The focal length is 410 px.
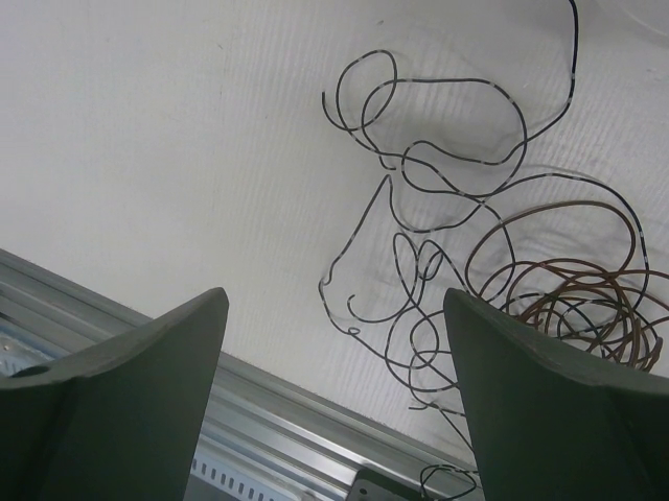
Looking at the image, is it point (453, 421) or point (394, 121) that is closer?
point (394, 121)

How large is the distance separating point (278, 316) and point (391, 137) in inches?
6.05

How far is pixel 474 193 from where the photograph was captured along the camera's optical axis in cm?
22.8

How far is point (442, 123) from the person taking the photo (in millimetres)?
221

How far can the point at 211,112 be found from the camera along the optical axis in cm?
26.2

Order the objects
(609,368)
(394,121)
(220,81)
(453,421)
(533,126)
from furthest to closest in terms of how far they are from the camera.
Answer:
(453,421) → (220,81) → (394,121) → (533,126) → (609,368)

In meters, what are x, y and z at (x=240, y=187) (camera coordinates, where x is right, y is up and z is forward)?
(-0.064, 0.046, 0.275)

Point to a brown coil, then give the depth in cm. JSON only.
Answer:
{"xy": [585, 303], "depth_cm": 22.9}

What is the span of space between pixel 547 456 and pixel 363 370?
225mm

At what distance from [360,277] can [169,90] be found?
176 millimetres

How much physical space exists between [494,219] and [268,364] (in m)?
0.204

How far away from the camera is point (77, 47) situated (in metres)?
0.277

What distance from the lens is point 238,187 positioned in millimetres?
276

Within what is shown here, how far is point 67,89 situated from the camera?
0.959ft

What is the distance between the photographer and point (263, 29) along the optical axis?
0.233 m

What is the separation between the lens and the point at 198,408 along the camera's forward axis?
121 millimetres

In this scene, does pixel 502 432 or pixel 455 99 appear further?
pixel 455 99

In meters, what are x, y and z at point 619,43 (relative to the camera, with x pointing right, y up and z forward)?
(0.130, 0.097, 0.185)
